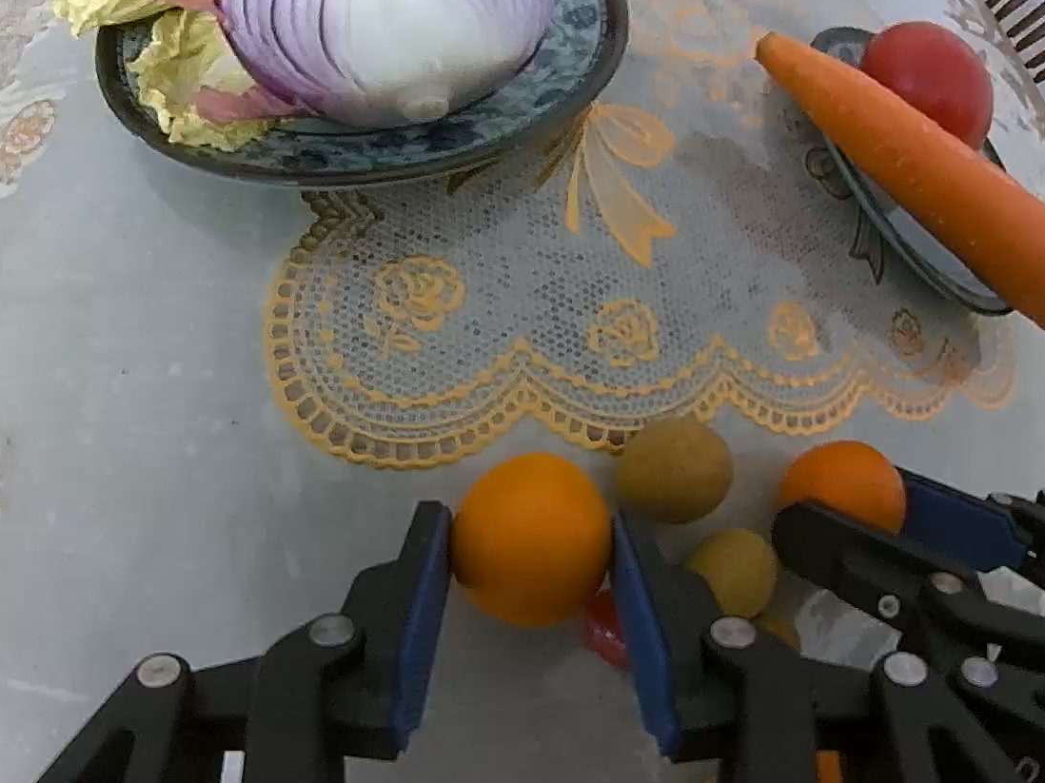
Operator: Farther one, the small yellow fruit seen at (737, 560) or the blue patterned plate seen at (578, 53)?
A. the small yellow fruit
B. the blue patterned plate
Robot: B
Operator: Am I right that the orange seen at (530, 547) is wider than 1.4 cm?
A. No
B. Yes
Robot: B
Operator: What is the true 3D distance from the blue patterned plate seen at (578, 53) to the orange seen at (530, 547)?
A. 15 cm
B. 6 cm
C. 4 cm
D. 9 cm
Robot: A
